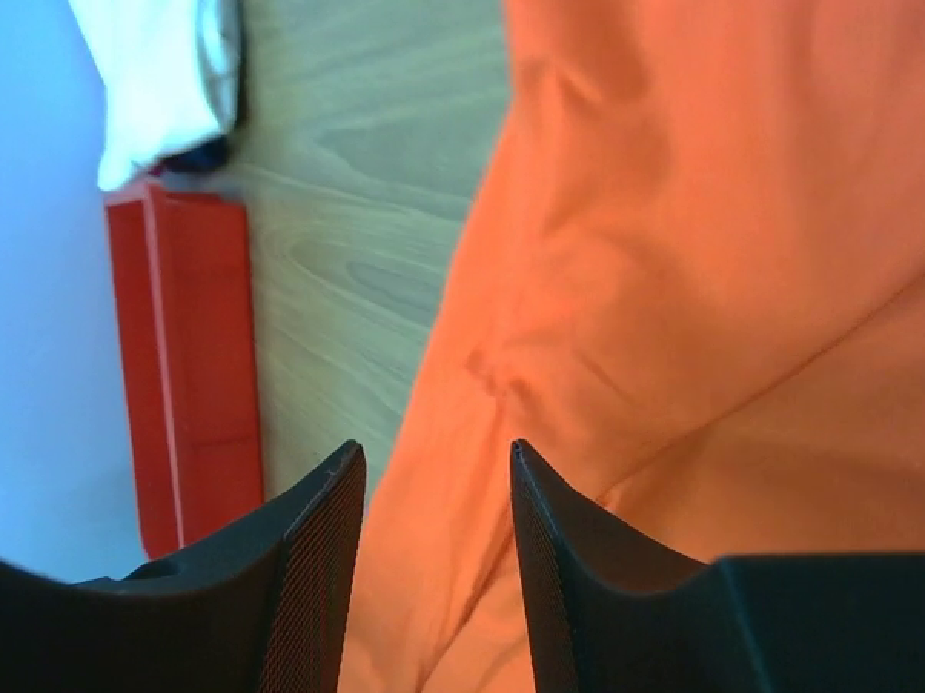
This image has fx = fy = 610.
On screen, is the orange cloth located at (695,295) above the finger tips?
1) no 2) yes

2

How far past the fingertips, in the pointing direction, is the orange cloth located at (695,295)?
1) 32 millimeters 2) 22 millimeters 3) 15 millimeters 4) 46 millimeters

4

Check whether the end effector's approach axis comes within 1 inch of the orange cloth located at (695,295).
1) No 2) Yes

1

